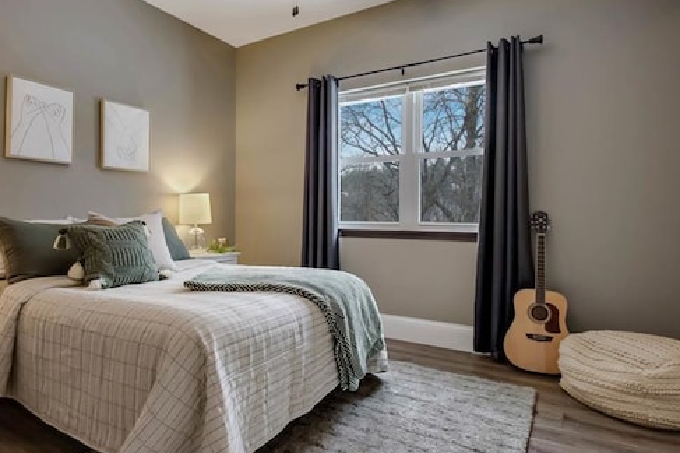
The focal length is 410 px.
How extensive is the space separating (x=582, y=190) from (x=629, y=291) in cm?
69

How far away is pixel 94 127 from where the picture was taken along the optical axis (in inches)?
116

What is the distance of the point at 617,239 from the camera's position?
2.83 metres

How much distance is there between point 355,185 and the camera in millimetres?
3784

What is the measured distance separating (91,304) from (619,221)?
306 centimetres

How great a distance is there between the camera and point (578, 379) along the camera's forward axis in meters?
2.33

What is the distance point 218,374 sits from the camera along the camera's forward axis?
1.31 meters

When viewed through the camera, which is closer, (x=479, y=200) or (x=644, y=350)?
(x=644, y=350)

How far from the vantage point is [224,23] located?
372 centimetres

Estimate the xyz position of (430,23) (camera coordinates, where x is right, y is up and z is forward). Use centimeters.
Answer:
(71, 162, 337)

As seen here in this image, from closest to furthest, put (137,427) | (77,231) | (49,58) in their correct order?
1. (137,427)
2. (77,231)
3. (49,58)

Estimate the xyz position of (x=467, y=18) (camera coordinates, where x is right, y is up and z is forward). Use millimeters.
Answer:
(954, 1581, 3241)

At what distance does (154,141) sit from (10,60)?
1.15m

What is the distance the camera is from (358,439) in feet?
6.05

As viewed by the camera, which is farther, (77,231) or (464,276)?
(464,276)

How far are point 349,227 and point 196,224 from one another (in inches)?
55.2

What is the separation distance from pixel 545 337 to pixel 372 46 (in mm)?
2615

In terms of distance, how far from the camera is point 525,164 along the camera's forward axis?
2.98 metres

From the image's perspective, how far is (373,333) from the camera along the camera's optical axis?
7.85 feet

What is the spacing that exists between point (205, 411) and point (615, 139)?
2896 millimetres

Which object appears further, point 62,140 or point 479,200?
point 479,200

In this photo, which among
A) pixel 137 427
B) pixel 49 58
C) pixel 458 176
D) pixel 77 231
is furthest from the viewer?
pixel 458 176

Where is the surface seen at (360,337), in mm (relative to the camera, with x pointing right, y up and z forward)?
(102, -585, 2209)
